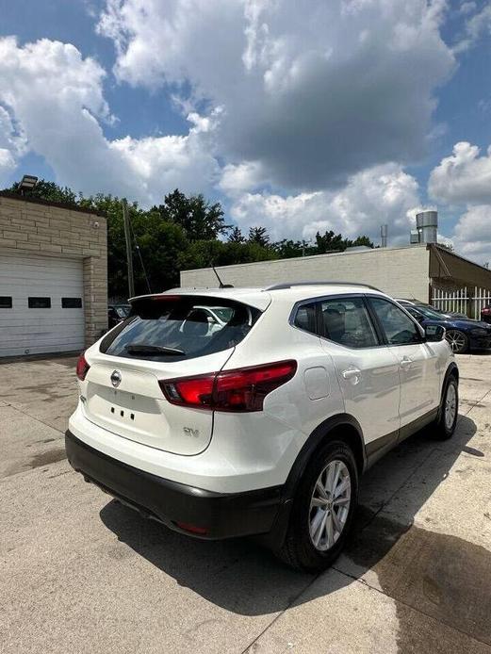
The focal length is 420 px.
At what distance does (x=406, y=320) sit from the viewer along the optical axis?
399 centimetres

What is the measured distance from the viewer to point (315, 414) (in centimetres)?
236

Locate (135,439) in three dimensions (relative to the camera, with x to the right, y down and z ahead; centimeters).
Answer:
(-63, 64, 241)

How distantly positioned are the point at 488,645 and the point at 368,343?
1826 mm

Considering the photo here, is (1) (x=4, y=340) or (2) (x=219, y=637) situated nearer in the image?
(2) (x=219, y=637)

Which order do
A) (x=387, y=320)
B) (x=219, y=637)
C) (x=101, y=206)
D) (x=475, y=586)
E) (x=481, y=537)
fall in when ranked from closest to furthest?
(x=219, y=637)
(x=475, y=586)
(x=481, y=537)
(x=387, y=320)
(x=101, y=206)

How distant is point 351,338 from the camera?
9.87 feet

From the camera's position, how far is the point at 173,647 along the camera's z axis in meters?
1.94

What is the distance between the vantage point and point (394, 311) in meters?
3.85

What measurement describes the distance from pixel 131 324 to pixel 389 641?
7.62 ft

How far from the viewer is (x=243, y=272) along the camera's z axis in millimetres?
26250

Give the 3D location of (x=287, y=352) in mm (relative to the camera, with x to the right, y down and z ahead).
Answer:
(233, 142, 2322)

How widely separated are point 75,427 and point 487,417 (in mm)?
5052

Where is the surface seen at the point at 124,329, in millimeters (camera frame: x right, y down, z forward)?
(-854, 17, 3000)

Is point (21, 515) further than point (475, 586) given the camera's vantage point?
Yes

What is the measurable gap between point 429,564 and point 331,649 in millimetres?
933

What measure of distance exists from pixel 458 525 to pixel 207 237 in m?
54.1

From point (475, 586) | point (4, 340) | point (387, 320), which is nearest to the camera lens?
point (475, 586)

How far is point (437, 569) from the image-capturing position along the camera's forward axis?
98.1 inches

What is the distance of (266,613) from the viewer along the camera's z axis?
84.9 inches

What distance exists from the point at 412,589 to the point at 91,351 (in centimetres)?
246

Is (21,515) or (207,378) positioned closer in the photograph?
(207,378)

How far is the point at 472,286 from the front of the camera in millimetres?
25688
